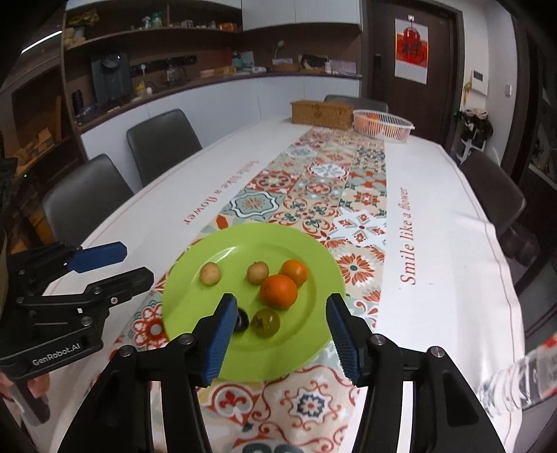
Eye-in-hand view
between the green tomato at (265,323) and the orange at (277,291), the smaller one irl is the green tomato.
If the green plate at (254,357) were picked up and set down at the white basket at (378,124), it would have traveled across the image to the right.
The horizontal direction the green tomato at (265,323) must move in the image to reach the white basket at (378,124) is right.
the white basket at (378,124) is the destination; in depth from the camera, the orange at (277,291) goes farther
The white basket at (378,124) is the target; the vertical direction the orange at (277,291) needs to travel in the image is up.
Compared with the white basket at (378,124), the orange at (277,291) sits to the left in the photo.
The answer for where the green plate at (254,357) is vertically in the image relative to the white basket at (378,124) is down.
